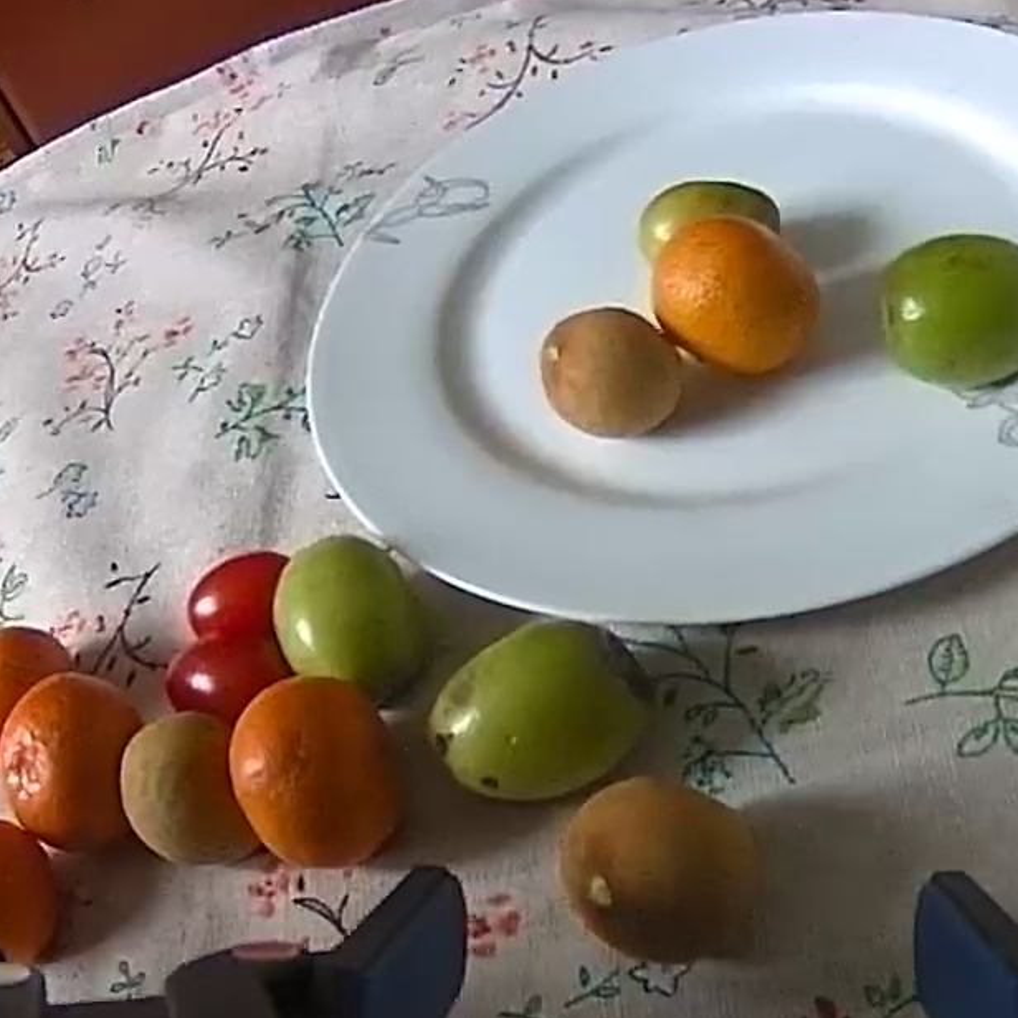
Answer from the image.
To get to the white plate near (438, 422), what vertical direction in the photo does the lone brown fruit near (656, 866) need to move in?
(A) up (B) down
(A) up
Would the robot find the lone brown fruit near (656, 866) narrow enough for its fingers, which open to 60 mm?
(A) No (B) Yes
(B) Yes
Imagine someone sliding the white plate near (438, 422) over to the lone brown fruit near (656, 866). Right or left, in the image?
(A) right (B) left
(A) right
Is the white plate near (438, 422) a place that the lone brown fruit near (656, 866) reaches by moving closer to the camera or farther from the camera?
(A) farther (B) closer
(A) farther
